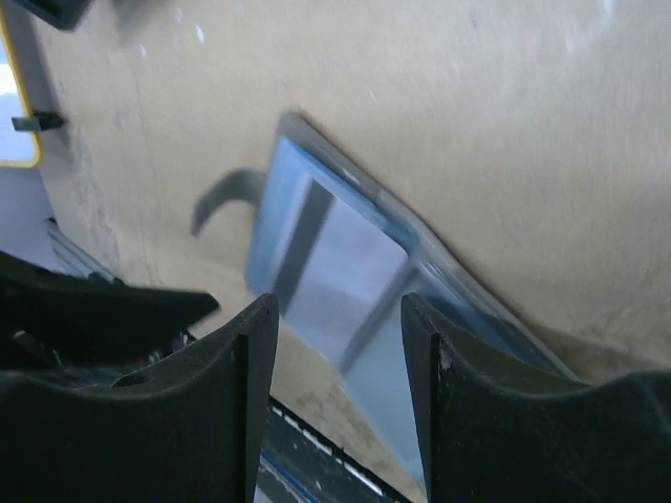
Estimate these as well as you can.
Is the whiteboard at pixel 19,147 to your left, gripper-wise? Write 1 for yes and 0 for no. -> 1
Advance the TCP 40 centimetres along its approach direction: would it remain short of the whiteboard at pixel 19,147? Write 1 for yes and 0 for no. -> 0
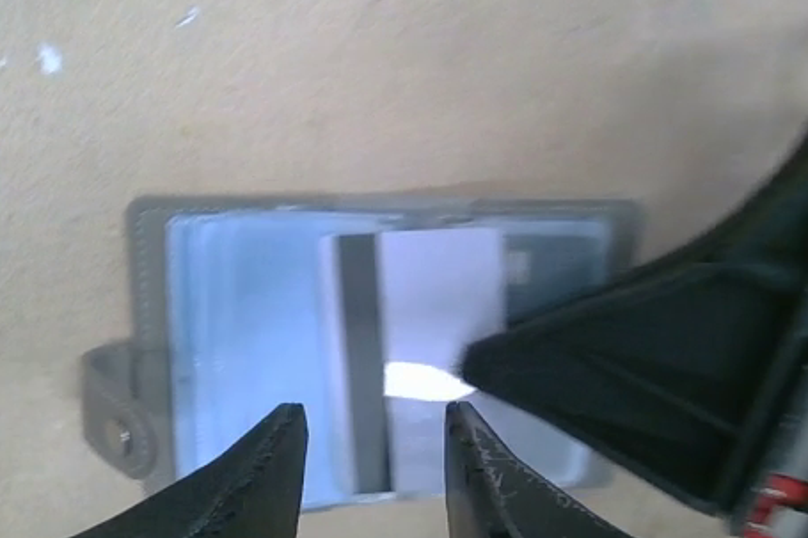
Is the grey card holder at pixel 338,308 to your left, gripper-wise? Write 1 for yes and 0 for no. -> 1
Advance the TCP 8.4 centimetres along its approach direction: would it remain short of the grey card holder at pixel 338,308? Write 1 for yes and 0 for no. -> 0
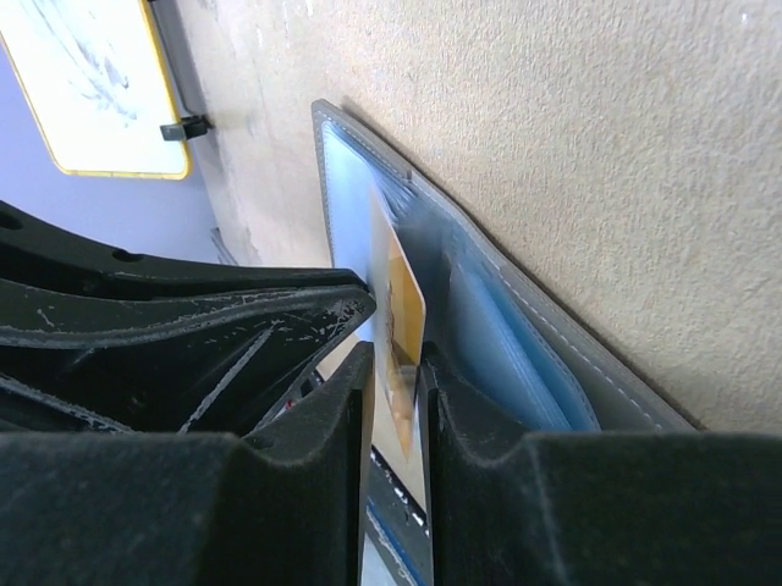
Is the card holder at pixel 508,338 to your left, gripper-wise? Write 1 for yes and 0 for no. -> 0
